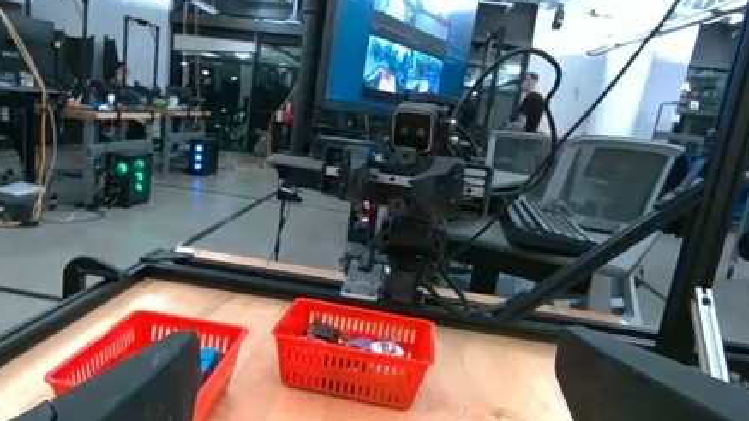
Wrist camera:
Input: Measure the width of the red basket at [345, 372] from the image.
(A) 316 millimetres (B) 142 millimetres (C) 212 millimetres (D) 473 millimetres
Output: B
